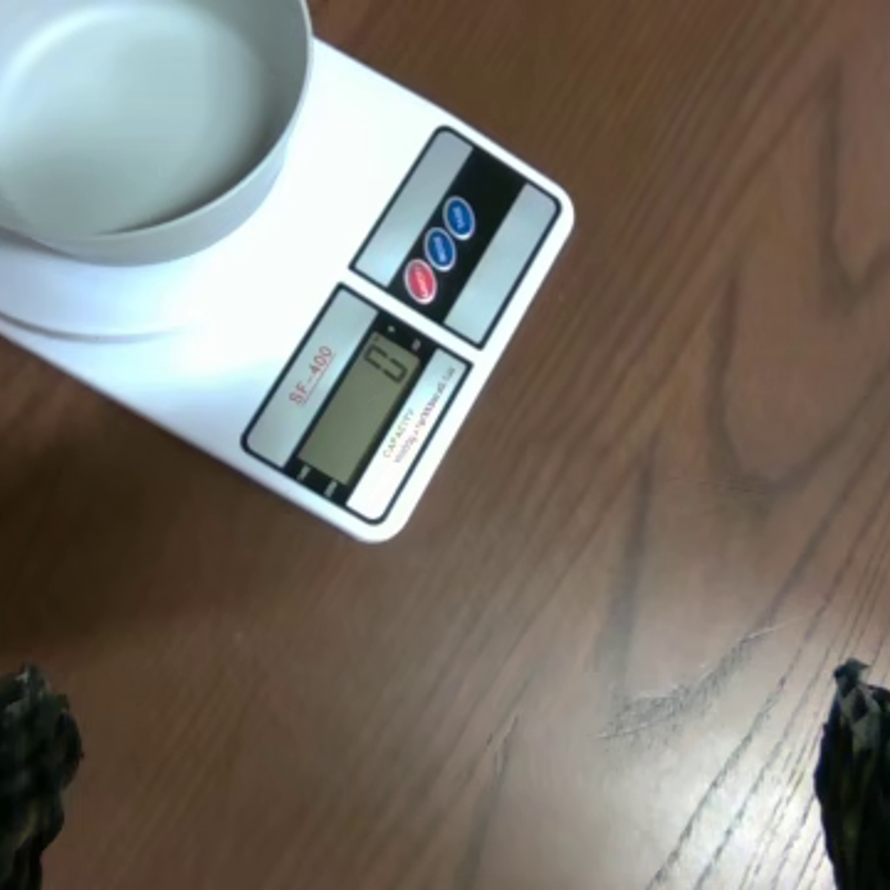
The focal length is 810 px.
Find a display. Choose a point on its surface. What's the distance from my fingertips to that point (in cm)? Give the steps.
Where the fingertips would meet: pixel (447, 730), depth ≈ 9.5 cm
Display: pixel (384, 369), depth ≈ 28.2 cm
Ahead = object depth - fingertip depth = 28.2 - 9.5 = 18.7 cm
Right of the fingertips ≈ -2.4 cm
Down from the fingertips ≈ -6.0 cm
Total distance = √(ahead² + right² + down²) = √(18.7² + (-2.4)² + (-6.0)²) = 19.8 cm
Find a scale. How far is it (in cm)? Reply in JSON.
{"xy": [302, 344], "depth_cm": 27.6}
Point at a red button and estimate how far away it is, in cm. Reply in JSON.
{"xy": [416, 273], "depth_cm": 28.9}
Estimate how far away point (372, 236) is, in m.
0.287
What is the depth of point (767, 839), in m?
0.283
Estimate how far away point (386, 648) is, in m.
0.281
